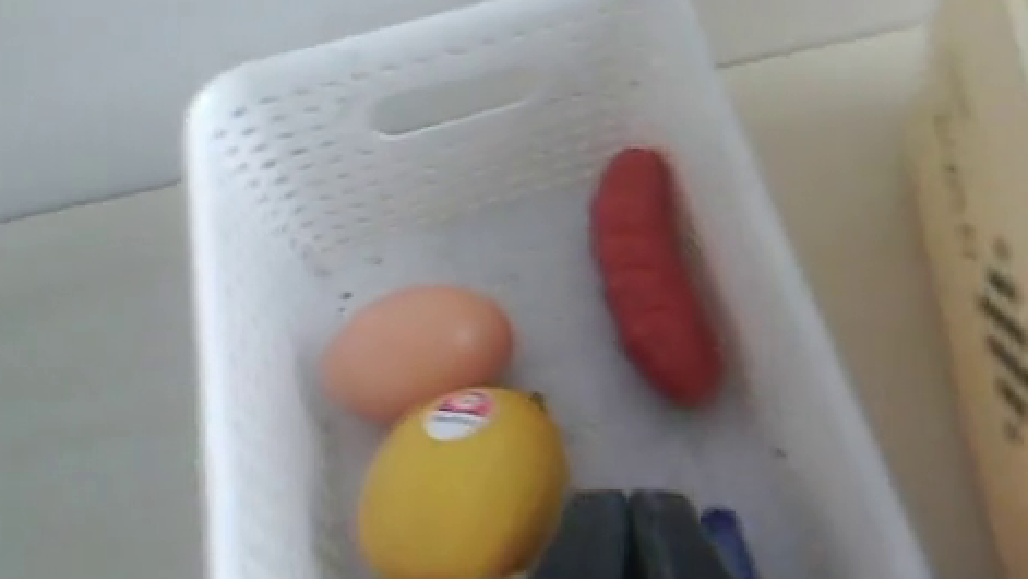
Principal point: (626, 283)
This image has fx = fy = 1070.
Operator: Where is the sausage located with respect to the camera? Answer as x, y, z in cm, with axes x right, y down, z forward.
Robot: [1.0, 0.8, 32.9]
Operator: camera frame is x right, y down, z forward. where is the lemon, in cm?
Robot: [-4.1, 5.0, 28.1]
